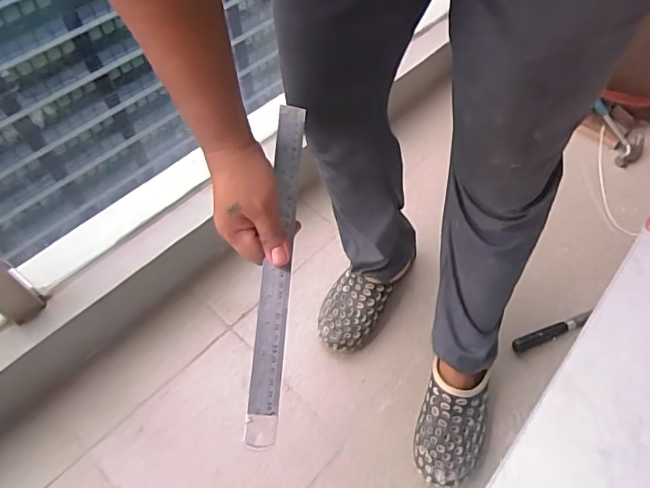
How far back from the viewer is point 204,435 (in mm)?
853

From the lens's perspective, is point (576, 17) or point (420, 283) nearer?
point (576, 17)

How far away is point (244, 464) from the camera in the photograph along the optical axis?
0.824m

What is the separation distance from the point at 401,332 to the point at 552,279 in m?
0.338

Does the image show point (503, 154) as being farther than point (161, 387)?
No

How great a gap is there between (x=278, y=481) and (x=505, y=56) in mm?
699

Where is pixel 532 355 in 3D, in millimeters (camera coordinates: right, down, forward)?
(380, 205, 891)

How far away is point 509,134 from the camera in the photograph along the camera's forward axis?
0.506m

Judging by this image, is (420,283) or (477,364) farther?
(420,283)

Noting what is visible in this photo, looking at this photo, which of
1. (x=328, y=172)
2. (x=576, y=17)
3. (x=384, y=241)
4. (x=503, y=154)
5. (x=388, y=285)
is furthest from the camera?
(x=388, y=285)

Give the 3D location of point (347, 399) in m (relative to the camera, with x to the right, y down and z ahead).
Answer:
(0.040, 0.274, 0.875)

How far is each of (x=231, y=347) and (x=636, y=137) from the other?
1038 millimetres

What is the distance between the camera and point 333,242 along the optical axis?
3.320 ft

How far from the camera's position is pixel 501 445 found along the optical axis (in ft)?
2.662

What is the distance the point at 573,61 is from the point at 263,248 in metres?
0.340

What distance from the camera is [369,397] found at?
2.863ft

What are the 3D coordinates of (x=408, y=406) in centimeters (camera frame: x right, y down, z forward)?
(14.5, 28.2, 85.7)

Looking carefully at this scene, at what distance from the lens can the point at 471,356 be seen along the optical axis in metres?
0.772

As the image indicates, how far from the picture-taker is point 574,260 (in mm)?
1011

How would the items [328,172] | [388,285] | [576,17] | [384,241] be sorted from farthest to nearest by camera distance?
[388,285]
[384,241]
[328,172]
[576,17]

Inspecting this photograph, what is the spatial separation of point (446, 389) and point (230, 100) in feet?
1.891

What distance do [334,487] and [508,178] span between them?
21.69 inches

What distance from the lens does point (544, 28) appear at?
438mm
